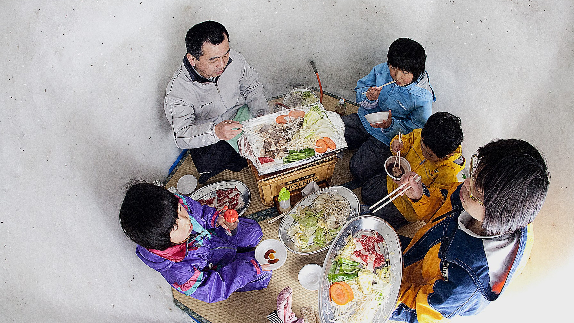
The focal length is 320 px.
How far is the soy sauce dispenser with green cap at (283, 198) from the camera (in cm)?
269.1
